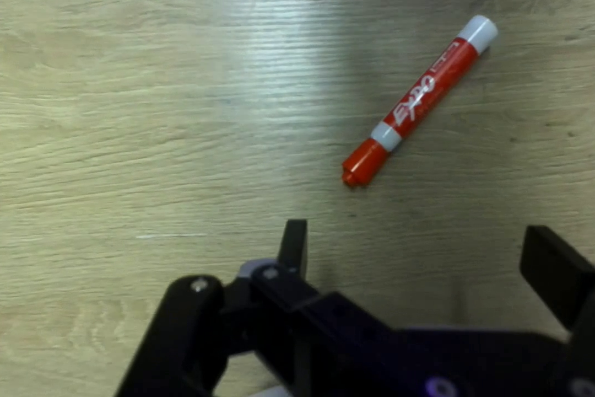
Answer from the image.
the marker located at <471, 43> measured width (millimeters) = 17
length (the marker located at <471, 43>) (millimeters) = 121
